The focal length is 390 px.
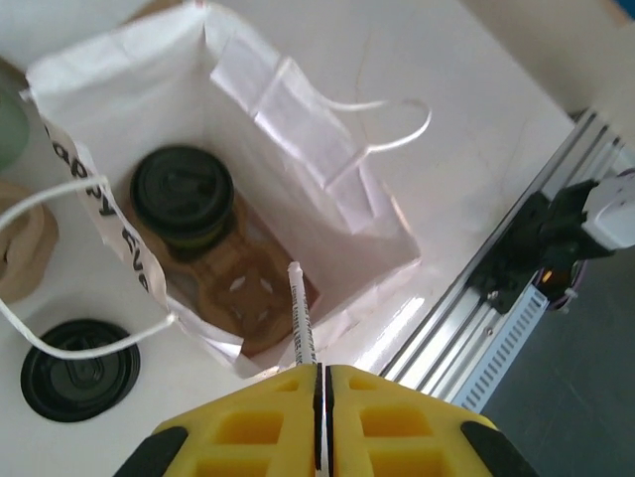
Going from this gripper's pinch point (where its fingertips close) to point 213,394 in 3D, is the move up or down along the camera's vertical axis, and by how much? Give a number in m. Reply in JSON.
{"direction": "down", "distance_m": 0.134}

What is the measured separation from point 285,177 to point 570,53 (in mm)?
605

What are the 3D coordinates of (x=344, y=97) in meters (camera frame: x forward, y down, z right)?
(0.547, -0.196, 0.037)

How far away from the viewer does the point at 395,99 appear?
568mm

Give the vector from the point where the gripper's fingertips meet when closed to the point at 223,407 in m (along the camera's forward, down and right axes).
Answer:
(-0.024, -0.004, -0.019)

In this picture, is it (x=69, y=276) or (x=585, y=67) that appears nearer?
(x=69, y=276)

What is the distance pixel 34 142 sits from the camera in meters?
0.430

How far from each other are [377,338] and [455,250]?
0.169 meters

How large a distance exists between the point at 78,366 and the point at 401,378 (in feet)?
1.161

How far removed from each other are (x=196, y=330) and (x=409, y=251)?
0.132 m

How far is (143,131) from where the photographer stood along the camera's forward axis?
0.316 m

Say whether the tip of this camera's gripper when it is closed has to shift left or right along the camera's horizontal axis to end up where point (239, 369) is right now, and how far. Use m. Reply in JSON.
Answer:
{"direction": "left", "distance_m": 0.043}

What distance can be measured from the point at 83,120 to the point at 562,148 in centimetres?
67.6

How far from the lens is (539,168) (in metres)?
0.613

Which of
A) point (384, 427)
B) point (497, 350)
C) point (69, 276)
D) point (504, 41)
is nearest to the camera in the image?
point (384, 427)

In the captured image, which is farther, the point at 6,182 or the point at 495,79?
the point at 495,79

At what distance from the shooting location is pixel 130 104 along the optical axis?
0.275 metres

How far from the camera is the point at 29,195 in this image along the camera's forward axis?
341 millimetres

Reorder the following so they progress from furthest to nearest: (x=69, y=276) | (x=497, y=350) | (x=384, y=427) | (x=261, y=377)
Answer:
(x=497, y=350), (x=69, y=276), (x=261, y=377), (x=384, y=427)

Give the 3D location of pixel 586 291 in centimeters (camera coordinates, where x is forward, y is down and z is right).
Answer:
(58.8, 8.2, 40.9)

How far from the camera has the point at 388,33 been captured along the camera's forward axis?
1.937ft

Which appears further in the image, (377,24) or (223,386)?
(377,24)

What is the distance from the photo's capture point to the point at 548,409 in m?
0.528

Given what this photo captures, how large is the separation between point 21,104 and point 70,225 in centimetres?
14.8

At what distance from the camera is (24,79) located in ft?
1.349

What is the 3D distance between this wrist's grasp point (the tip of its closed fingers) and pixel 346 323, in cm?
13.1

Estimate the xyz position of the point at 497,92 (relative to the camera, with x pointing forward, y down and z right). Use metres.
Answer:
(0.623, -0.233, 0.289)
